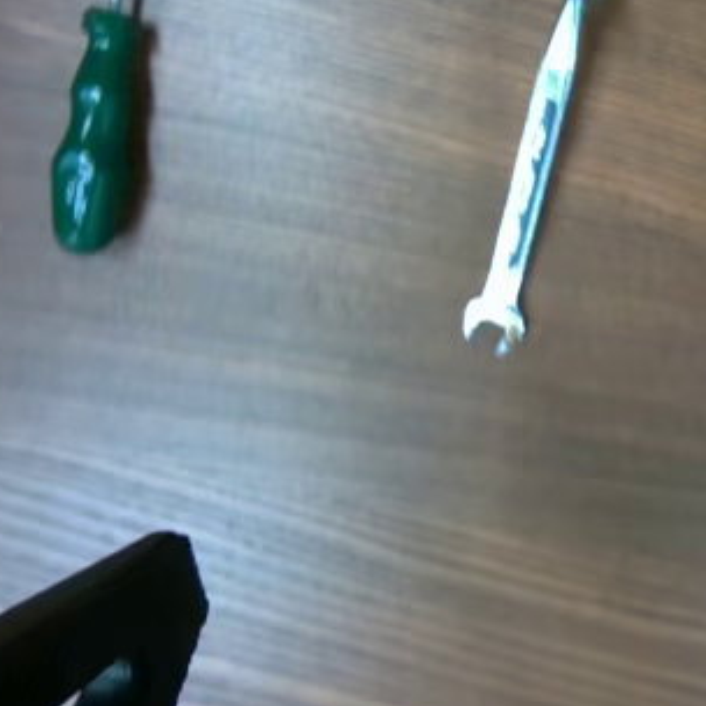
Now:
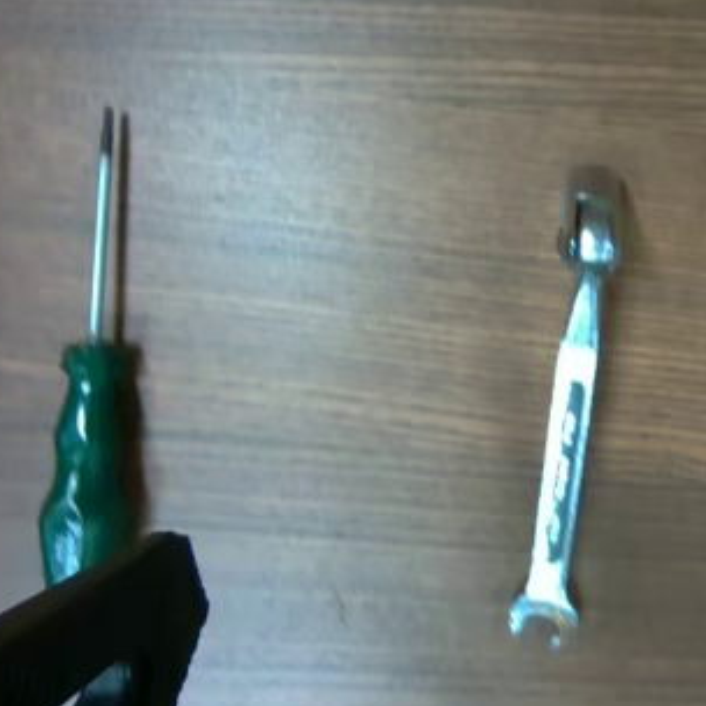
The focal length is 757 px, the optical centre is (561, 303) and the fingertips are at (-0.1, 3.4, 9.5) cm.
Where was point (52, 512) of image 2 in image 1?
[63, 160]
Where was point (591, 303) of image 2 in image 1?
[572, 23]
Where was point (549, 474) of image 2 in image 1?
[516, 186]
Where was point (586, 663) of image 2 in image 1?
[526, 373]
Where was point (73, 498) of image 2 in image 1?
[84, 147]
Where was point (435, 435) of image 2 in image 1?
[417, 149]
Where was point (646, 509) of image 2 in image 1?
[596, 245]
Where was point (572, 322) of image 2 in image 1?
[554, 46]
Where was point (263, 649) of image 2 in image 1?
[243, 324]
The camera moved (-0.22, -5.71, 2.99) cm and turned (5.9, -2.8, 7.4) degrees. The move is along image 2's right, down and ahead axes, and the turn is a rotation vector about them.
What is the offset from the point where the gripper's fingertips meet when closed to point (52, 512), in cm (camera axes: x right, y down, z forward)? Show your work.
In image 1: (63, 160)
Lens distortion: small
With the camera's turn undone = (63, 160) rotated by (-5.9, 2.8, -7.4) degrees = (110, 302)
Shift in y = 302 - 512 = -210 px
Pixels from centre = 302 - 303 = -1 px
Depth = (focal length × move down - pixels from centre × move ahead) / shift = (757 × (-5.71) - (-1) × 2.99) / (-210) = (-4322.47 - (-2.99)) / (-210) = -4319.48 / (-210) = 20.6 cm
Right of the camera ≈ -14.1 cm
Down from the camera ≈ 5.7 cm
From the fingertips = (right, down, depth) - fingertips = (-14.1, 5.7, 20.6) - (-0.1, 3.4, 9.5) = (-14.0, 2.3, 11.1) cm
Between the fingers? no
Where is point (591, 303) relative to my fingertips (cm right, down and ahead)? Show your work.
In image 1: (572, 23)
Lens distortion: small
With the camera's turn undone = (572, 23) rotated by (-5.9, 2.8, -7.4) degrees = (578, 107)
Shift in y = 107 - 303 = -196 px
Pixels from centre = 107 - 303 = -196 px
Depth = (focal length × move down - pixels from centre × move ahead) / shift = (757 × (-5.71) - (-196) × 2.99) / (-196) = (-4322.47 - (-586.04)) / (-196) = -3736.43 / (-196) = 19.1 cm
Right of the camera = (x - centre x) × depth / focal length = (591 - 561) × 19.1 / 757 = 0.8 cm
Down from the camera = (y - centre y) × depth / focal length = (303 - 303) × 19.1 / 757 = 0.0 cm
From the fingertips = (right, down, depth) - fingertips = (0.8, 0.0, 19.1) - (-0.1, 3.4, 9.5) = (0.9, -3.4, 9.6) cm
Between the fingers? no
